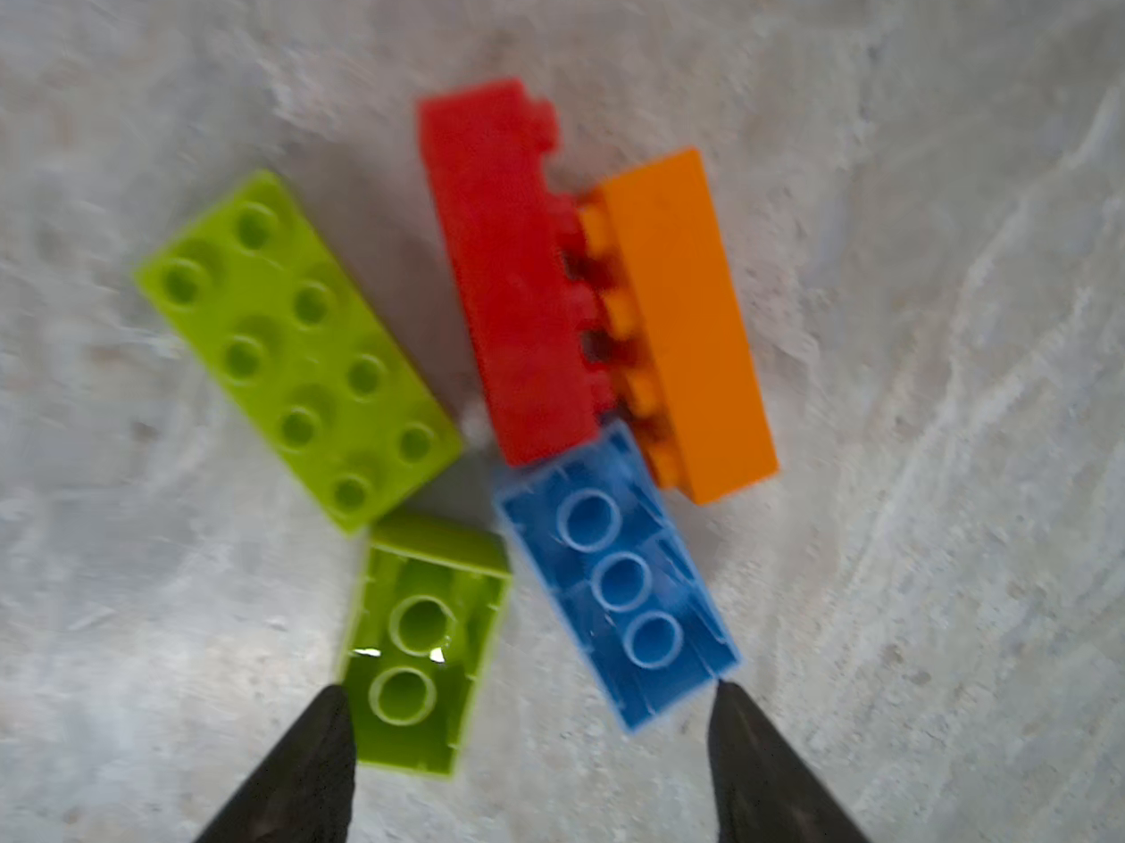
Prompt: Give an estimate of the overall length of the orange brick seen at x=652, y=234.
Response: 64 millimeters

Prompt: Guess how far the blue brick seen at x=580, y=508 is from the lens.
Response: 133 millimeters

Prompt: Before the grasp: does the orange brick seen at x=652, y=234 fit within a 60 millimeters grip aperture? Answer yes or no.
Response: yes

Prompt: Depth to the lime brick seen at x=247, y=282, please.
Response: 115 millimeters

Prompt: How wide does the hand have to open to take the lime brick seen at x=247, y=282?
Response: 31 millimeters

